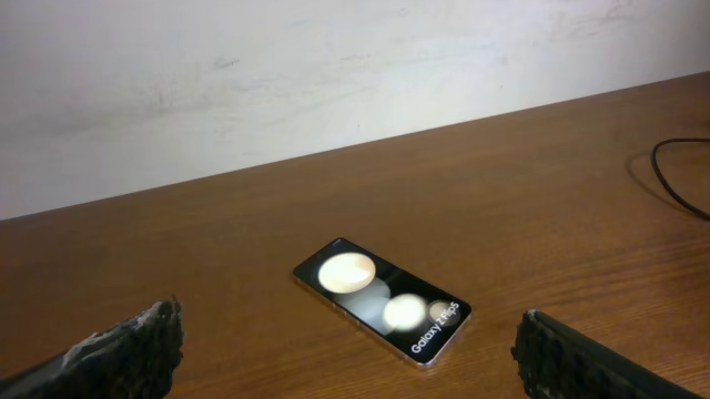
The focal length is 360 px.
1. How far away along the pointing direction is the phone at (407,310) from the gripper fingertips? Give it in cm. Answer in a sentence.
The axial distance from the jaws to the phone at (407,310) is 16.0 centimeters.
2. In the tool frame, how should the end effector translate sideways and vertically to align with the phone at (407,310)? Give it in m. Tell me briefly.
Move 0.044 meters to the right and 0.145 meters down.
